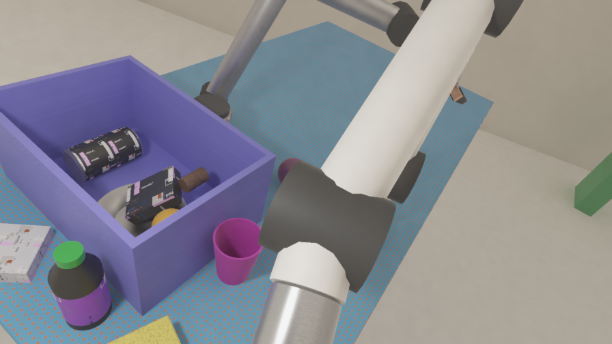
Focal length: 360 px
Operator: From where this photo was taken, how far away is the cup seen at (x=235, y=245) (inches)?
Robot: 24.0 in
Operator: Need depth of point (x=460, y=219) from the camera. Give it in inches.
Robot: 85.3 in
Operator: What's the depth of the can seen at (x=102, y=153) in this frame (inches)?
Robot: 25.7 in
